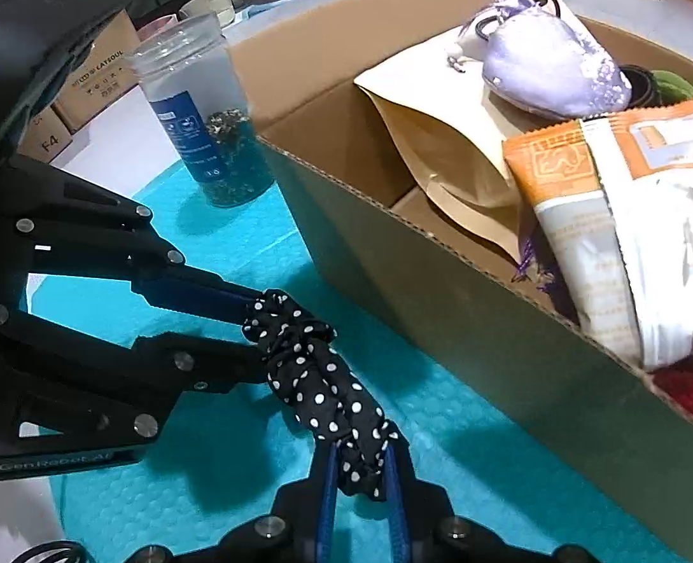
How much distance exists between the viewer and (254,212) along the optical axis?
0.890 ft

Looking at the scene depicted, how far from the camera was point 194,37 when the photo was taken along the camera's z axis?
0.661 feet

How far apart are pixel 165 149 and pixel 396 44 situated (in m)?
0.316

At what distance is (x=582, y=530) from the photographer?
0.114 m

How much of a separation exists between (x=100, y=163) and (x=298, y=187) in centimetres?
47.3

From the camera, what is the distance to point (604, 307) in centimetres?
11.4

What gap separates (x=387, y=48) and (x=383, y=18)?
2.0 centimetres

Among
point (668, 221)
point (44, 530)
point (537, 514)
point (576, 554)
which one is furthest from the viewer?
point (44, 530)

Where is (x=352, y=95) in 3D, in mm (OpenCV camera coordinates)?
(3, -98, 190)

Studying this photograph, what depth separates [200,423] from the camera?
0.596 feet

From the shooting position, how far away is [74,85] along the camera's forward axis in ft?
1.938

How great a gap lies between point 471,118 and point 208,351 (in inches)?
5.73

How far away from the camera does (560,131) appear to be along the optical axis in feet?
0.433

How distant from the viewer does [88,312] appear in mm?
256

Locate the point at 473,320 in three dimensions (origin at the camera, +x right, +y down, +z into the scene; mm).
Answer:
(41, 12, 123)

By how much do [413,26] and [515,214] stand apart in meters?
0.125

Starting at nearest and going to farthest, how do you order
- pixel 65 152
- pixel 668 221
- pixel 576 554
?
pixel 576 554 → pixel 668 221 → pixel 65 152

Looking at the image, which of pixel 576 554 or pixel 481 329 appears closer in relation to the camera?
pixel 576 554

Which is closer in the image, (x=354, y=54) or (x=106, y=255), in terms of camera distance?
(x=106, y=255)

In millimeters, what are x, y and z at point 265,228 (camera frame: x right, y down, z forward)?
(-53, -36, 257)

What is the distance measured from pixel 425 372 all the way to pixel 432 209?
101 mm

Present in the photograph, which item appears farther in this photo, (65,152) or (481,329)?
(65,152)

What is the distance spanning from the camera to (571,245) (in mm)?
120
